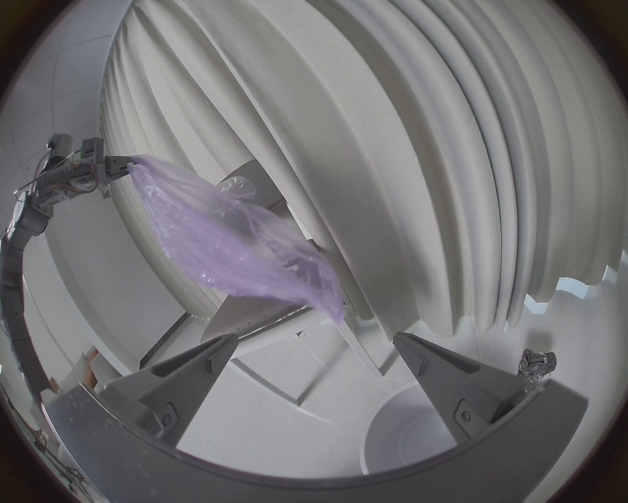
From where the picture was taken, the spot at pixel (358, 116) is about 28.0 cm away.
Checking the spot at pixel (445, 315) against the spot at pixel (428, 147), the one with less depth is the spot at pixel (428, 147).
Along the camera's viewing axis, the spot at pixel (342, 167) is 35.1 cm out.
